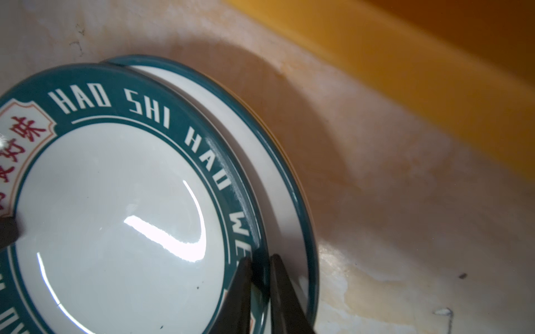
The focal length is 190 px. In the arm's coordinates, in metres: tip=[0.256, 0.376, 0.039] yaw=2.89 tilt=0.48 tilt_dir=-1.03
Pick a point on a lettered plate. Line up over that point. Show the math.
Lettered plate: at (127, 194)
Where the gripper would land: (258, 265)
Gap right in the picture ≈ -0.086 m
Gap up in the picture ≈ 0.026 m
Picture right, in the arm's axes = (cos(yaw), sin(yaw)) = (cos(2.89), sin(2.89)) = (-0.969, 0.249)
Picture up, in the arm's axes = (-sin(yaw), cos(yaw)) = (-0.249, -0.969)
Move = gap right × picture right + gap up × picture up = -0.086 × (-0.969, 0.249) + 0.026 × (-0.249, -0.969) = (0.077, -0.047) m
Target = tip + move = (0.256, 0.376) + (0.077, -0.047) = (0.333, 0.329) m
Length of the move = √(0.077² + (-0.047)²) = 0.090 m
Already lined up (within 0.02 m)? 0.090 ≥ 0.02, so no
